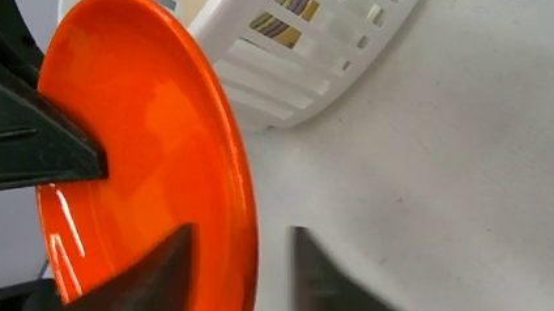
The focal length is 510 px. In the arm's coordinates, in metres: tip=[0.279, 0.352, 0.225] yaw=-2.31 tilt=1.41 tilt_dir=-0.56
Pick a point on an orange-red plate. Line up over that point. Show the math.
Orange-red plate: pixel (126, 71)
Where the gripper would land: (242, 237)
Gap right in the image ≈ -0.045 m
Gap up in the image ≈ 0.073 m
Image right, in the arm's axes = (cos(yaw), sin(yaw)) = (cos(-2.31), sin(-2.31)) = (-0.674, -0.739)
Image up, in the arm's axes = (-sin(yaw), cos(yaw)) = (0.739, -0.674)
Move = gap right * image right + gap up * image up = -0.045 * (-0.674, -0.739) + 0.073 * (0.739, -0.674) = (0.084, -0.016) m
Target = tip + move = (0.279, 0.352) + (0.084, -0.016) = (0.363, 0.336) m
Length of the move = sqrt(0.084^2 + (-0.016)^2) = 0.086 m
Already lined up (within 0.02 m)? 0.086 >= 0.02, so no
